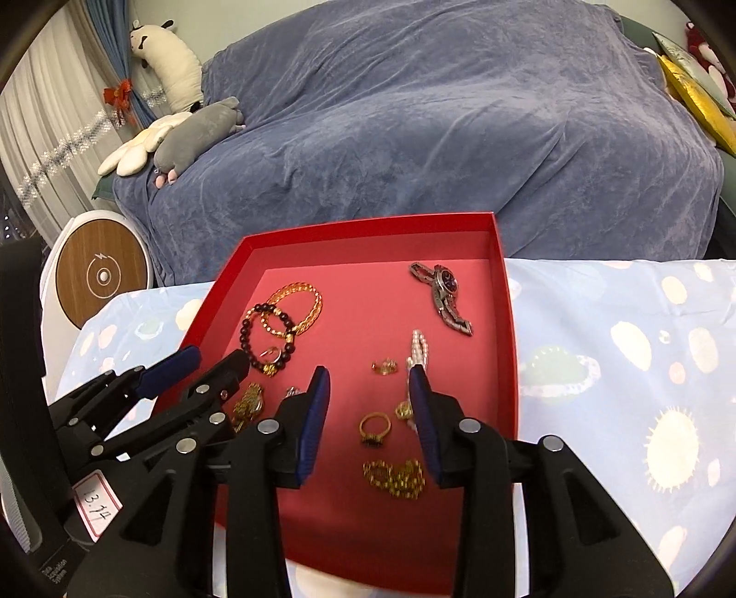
How far back from the lens is the surface at (428, 129)? Tell me briefly. Somewhere near 535 mm.
what depth is the surface at (493, 151) at
Tell me briefly. 514 mm, roughly.
Which is farther away in this picture, the surface at (523, 281) or the surface at (133, 383)? Tell me briefly. It would be the surface at (523, 281).
Out of the surface at (298, 166) and the surface at (333, 75), which one is the farther away? Tell me briefly. The surface at (333, 75), I'd say.
I want to know how far the surface at (492, 494) is from the camera. Tell me briefly. I'd estimate 50 mm.
In three-dimensional space, how far apart are the surface at (493, 151) and the surface at (492, 494)? Tell me briefly. Looks like 640 mm.
How far is the surface at (428, 129) to the surface at (333, 75)? Tell me briefly. Straight line: 546 mm.
